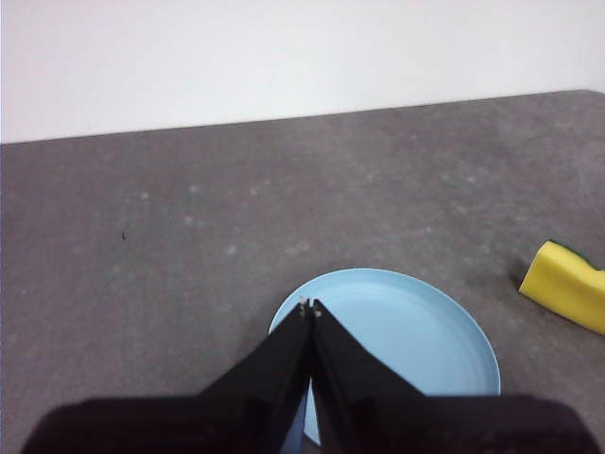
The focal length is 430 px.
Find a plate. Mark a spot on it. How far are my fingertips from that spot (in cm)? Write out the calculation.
Where the fingertips would meet: pixel (309, 314), depth: about 13.3 cm
Plate: pixel (402, 341), depth: about 41.7 cm
Forward = object depth - fingertip depth = 41.7 - 13.3 = 28.4 cm
Right of the fingertips: about 9.0 cm
Down from the fingertips: about 8.4 cm
Total distance = sqrt(forward^2 + right^2 + down^2) = sqrt(28.4^2 + 9.0^2 + 8.4^2) = 31.0 cm
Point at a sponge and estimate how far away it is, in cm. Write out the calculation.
Position in the image: (564, 296)
Edge pixels: (558, 314), (587, 260)
Size in pixels = sqrt((587 - 558)^2 + (314 - 260)^2) = 61 px
Actual size: about 6.5 cm
Depth = focal length * actual size / size in pixels = 430 * 6.5 / 61 = 45.8 cm
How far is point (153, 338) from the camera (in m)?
0.406
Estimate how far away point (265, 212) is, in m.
0.575
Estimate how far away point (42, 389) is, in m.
0.359
